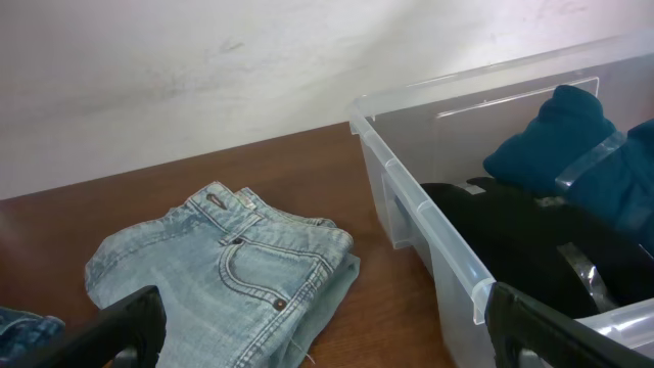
**Question:** is the container seen at [430, 126] down or up from the black garment seen at [514, 230] in the frame
**Answer:** Up.

**Question:** In the frame, is the container seen at [430, 126] left or right of the gripper jaws?
**Answer:** Right.

**Question:** which way does the black garment seen at [514, 230] need to move to get to the blue jeans seen at [250, 267]? left or right?
**Answer:** Left.

**Question:** In comparison to the black garment seen at [514, 230], how is the container seen at [430, 126] placed relative to the camera: closer or farther?
**Answer:** Farther.

**Question:** To bring the blue jeans seen at [250, 267] over to the container seen at [430, 126], does the robot need to move it down or up in the image?
**Answer:** Up.

**Question:** gripper goes 0.26 m forward, fingertips short of the blue jeans seen at [250, 267]? (Y/N)
**Answer:** N.

